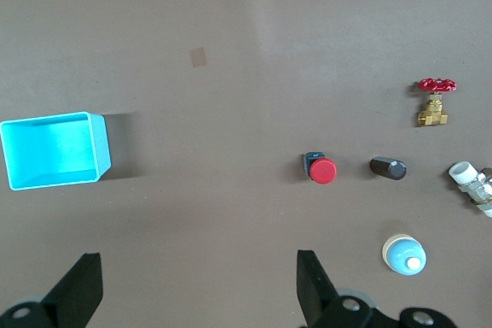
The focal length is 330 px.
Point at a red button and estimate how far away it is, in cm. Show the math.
Location: (322, 168)
Edges: (309, 171), (336, 171)
Size in the image = 336 − 309 = 27 px
Physical size ≈ 3.8 cm
Distance from the camera = focal length × physical size / size in the image = 330 × 3.8 / 27 = 46.4 cm
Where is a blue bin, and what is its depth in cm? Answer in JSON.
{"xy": [57, 149], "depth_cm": 57.3}
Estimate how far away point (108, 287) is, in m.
0.59
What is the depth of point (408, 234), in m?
0.56
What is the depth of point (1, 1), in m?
0.55
